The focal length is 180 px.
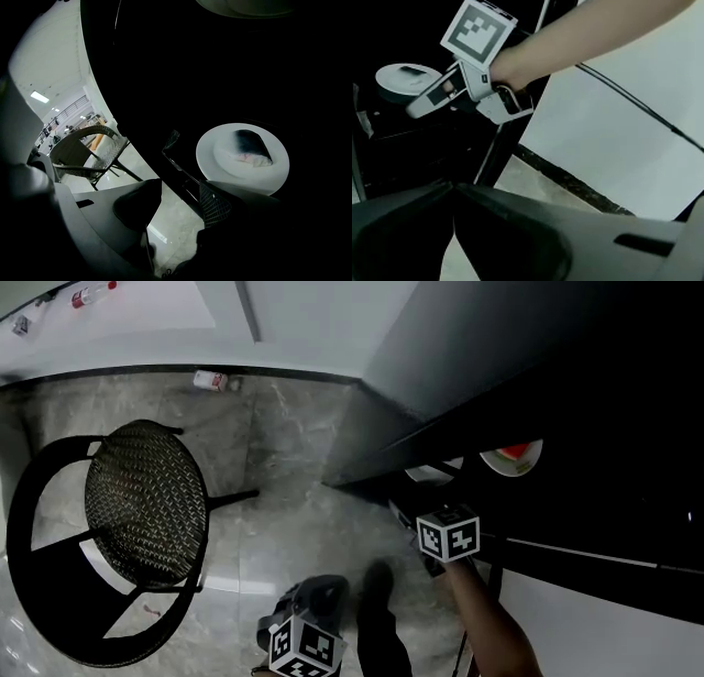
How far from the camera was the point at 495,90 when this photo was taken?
22.4 cm

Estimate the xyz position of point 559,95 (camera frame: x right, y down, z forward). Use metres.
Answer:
(0.134, -0.181, 0.781)

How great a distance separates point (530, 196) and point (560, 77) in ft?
1.739

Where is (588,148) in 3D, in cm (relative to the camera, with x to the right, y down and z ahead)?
(26.0, 3.7, 85.2)

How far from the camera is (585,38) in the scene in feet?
0.667

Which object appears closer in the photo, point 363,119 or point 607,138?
point 363,119

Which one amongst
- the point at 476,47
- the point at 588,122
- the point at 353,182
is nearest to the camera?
the point at 476,47

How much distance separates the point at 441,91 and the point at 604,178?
0.857 m

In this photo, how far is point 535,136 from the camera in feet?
2.985

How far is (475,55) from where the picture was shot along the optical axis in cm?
18.2

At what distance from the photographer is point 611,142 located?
0.808m

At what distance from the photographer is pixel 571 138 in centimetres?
85.7

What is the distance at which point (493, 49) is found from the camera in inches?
7.24

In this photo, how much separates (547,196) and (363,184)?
0.791 m

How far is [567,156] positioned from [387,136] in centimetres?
75.5

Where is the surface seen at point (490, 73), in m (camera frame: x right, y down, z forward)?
(-0.044, -0.085, 0.220)

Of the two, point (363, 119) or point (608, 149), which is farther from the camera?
point (608, 149)

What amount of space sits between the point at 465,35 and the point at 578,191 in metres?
0.934

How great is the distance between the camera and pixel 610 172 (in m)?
0.872

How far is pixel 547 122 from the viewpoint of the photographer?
2.815ft

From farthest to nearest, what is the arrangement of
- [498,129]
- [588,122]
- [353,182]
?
[588,122] → [498,129] → [353,182]

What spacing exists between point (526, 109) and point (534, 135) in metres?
0.657

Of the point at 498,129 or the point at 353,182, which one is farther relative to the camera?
the point at 498,129
